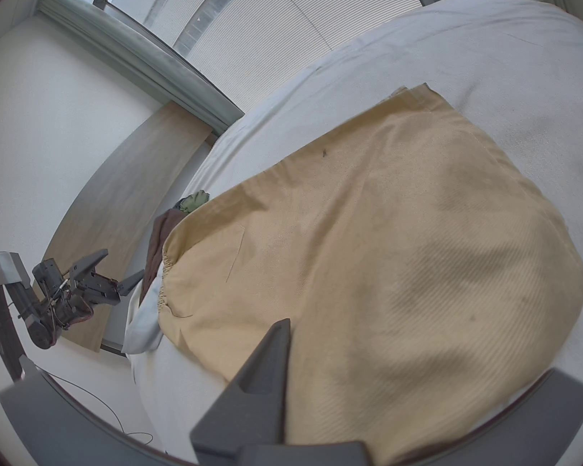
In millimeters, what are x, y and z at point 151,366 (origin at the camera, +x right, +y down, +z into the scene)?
(-308, 295, 295)

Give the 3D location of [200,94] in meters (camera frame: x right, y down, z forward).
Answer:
(-0.601, -0.896, 0.956)

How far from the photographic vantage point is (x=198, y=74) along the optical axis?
3.063 feet

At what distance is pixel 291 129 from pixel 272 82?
94.4cm

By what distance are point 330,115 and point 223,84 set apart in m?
1.214

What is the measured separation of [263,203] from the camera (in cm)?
20.8

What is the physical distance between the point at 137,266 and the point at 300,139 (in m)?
0.931

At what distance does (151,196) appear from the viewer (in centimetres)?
84.5

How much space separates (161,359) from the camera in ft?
0.897

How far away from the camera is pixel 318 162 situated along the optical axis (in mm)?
179

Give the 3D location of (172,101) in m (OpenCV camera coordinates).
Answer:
(-0.858, -0.931, 1.010)

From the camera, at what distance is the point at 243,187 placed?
8.79 inches

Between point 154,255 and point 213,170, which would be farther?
point 213,170

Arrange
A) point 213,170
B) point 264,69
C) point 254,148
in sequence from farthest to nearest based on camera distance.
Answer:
1. point 264,69
2. point 213,170
3. point 254,148

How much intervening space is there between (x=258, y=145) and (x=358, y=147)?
1.179 feet

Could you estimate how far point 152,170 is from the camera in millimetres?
868

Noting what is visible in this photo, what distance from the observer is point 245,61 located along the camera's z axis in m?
0.868

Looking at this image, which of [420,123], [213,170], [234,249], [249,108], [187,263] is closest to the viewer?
[420,123]

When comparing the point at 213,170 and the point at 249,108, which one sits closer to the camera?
the point at 213,170

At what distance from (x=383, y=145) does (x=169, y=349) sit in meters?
0.428

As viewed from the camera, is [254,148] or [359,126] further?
[254,148]

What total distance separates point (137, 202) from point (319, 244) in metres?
1.055

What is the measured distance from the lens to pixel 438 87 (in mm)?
143
